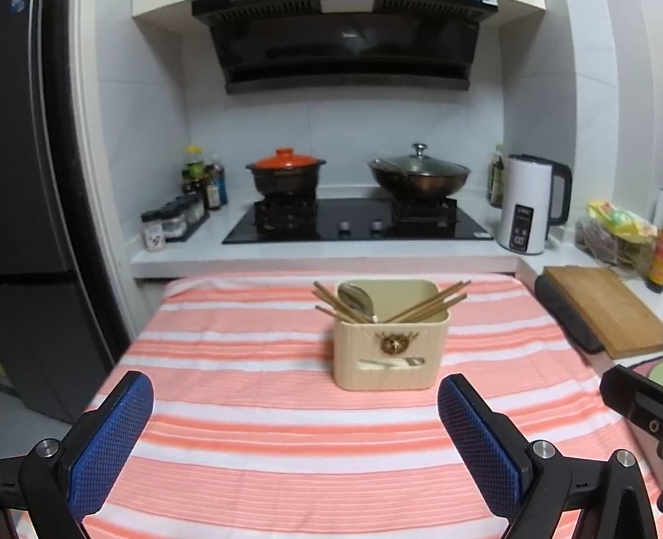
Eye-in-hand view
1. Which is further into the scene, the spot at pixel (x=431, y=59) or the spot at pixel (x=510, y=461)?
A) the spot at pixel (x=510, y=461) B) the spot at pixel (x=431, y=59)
B
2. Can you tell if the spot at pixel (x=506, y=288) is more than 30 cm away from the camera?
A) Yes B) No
A
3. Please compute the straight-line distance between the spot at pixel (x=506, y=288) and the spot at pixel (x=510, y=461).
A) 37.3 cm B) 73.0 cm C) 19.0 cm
B
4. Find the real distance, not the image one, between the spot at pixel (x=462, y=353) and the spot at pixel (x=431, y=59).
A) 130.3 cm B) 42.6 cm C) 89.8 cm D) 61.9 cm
C
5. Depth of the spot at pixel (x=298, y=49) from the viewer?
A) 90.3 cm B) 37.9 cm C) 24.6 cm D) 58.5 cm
A
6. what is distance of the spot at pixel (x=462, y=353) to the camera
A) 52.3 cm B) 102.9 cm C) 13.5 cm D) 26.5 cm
A
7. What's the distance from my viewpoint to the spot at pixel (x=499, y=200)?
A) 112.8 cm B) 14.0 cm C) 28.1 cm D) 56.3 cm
A
